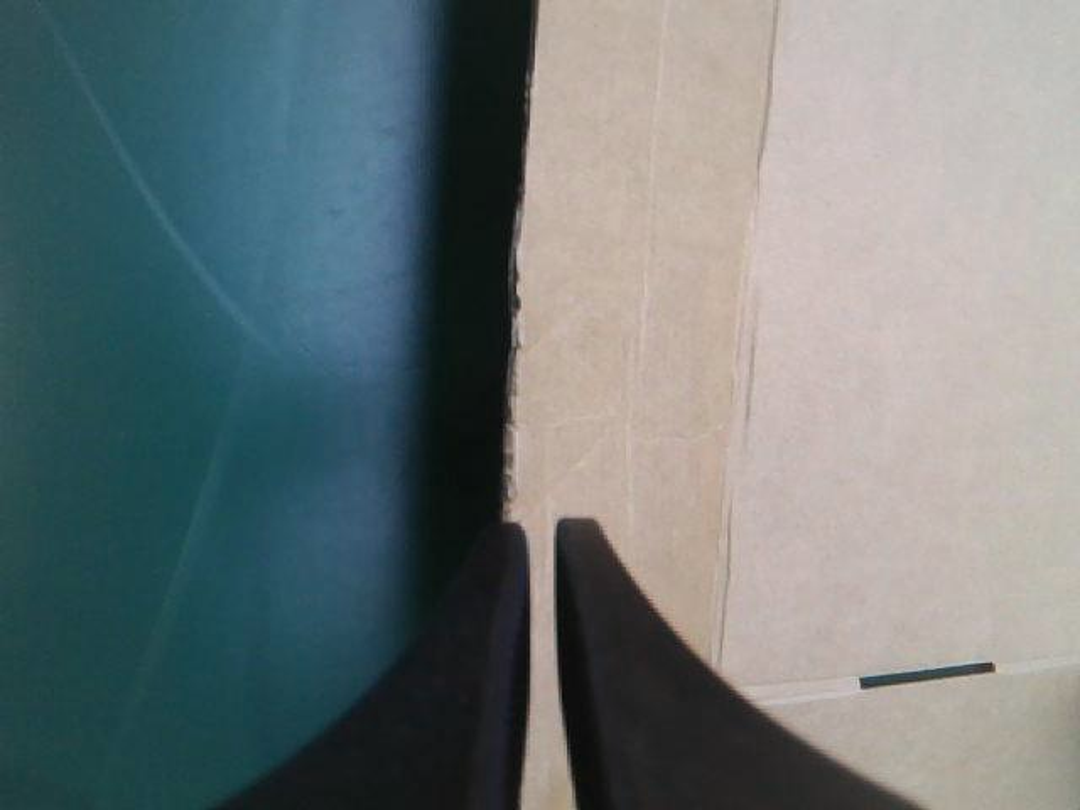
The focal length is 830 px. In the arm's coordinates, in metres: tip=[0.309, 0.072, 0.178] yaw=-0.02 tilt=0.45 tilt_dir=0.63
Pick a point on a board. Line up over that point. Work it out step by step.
Board: pixel (642, 338)
Spot straight below the gripper: (397, 456)
Gap right in the image ≈ 0.068 m
Gap up in the image ≈ 0.027 m
Image right, in the arm's axes = (cos(yaw), sin(yaw)) = (cos(-0.02), sin(-0.02)) = (1.000, -0.020)
Image up, in the arm's axes = (-sin(yaw), cos(yaw)) = (0.020, 1.000)
Move = gap right × image right + gap up × image up = 0.068 × (1.000, -0.020) + 0.027 × (0.020, 1.000) = (0.069, 0.026) m
New position = tip + move = (0.309, 0.072) + (0.069, 0.026) = (0.378, 0.098) m
Length of the move = √(0.069² + 0.026²) = 0.074 m
Already lined up (within 0.02 m)? 0.074 ≥ 0.02, so no
